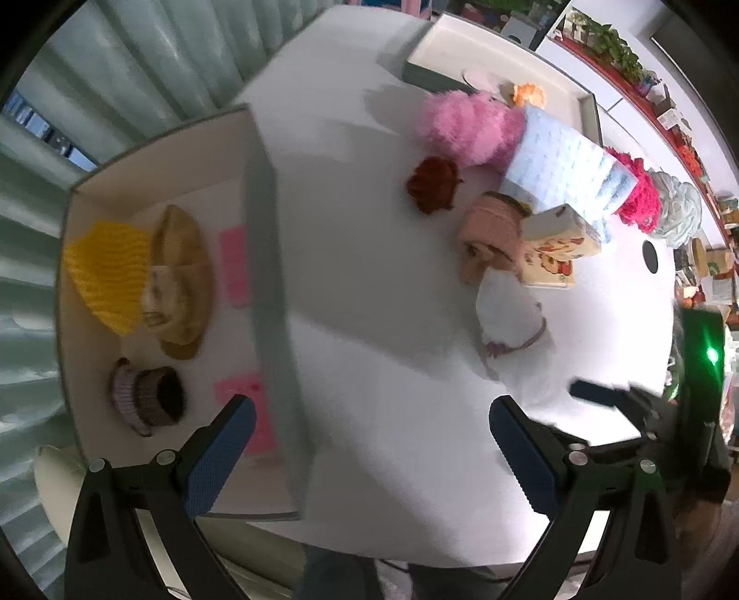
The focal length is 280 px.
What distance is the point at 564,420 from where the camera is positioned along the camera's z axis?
248 mm

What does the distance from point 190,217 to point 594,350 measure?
0.45 meters

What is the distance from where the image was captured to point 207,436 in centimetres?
7.4

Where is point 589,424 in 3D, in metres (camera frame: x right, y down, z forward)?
(0.264, 0.132, 0.250)

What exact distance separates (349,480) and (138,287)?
0.26 meters

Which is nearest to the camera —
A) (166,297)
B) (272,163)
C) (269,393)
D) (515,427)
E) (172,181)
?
(515,427)

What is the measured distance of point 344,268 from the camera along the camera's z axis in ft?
0.79

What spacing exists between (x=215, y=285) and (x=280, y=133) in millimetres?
172

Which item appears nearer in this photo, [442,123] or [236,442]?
[236,442]

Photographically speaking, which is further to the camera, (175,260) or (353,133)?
(353,133)

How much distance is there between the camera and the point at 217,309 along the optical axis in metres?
0.23

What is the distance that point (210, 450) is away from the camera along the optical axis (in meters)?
0.07

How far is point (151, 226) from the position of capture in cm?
22.1

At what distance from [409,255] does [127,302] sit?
10.07 inches

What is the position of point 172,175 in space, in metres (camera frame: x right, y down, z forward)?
(-0.182, -0.128, 0.191)

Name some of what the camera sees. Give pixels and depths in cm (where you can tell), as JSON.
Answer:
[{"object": "tan hat", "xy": [180, 282], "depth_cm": 18.9}, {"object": "yellow knit hat", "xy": [104, 273]}, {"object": "white pouch", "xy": [508, 314], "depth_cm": 20.8}, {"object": "grey box", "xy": [268, 259]}, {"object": "purple-brown knit cuff", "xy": [148, 397], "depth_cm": 17.3}, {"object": "light blue towel", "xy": [564, 166], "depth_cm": 22.0}]

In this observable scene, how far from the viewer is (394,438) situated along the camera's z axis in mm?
234

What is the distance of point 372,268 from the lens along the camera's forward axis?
0.24 metres
